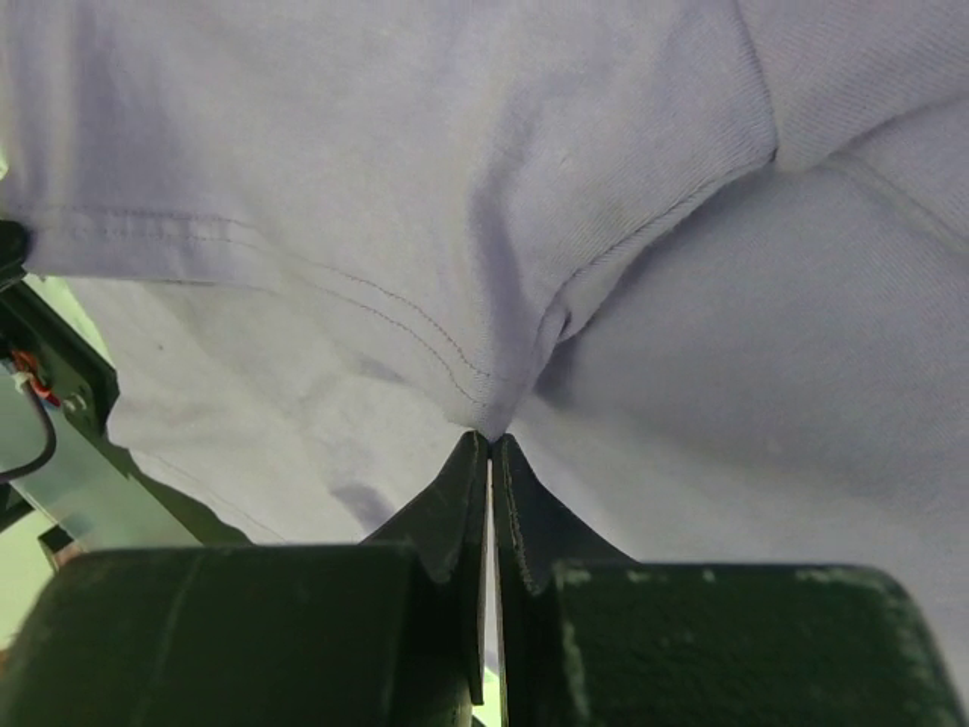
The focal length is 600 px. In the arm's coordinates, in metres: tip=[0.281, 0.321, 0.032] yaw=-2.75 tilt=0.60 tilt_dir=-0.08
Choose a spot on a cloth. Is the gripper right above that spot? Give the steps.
Cloth: at (651, 235)
Where the gripper would land: (533, 398)
Gap right in the picture ≈ 0.030 m
Gap up in the picture ≈ 0.059 m
Picture right, in the arm's axes = (cos(yaw), sin(yaw)) = (cos(-2.75), sin(-2.75)) = (-0.924, -0.382)
Picture up, in the arm's axes = (-sin(yaw), cos(yaw)) = (0.382, -0.924)
Move = gap right × picture right + gap up × picture up = 0.030 × (-0.924, -0.382) + 0.059 × (0.382, -0.924) = (-0.005, -0.066) m
Target = tip + move = (0.281, 0.321) + (-0.005, -0.066) = (0.276, 0.255) m
Distance to move = √((-0.005)² + (-0.066)²) = 0.066 m
Lined up (within 0.02 m)? 0.066 ≥ 0.02, so no
